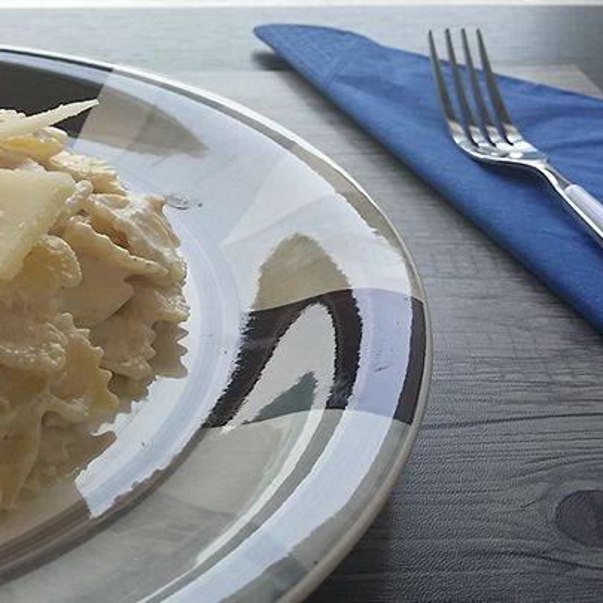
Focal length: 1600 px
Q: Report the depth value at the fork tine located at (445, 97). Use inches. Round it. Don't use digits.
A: nineteen inches
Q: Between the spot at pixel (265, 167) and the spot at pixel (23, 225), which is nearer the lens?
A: the spot at pixel (23, 225)
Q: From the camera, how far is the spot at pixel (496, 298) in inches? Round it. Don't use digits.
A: sixteen inches
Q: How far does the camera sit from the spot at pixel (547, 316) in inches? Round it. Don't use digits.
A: sixteen inches
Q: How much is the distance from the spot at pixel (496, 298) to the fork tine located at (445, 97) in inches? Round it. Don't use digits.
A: four inches
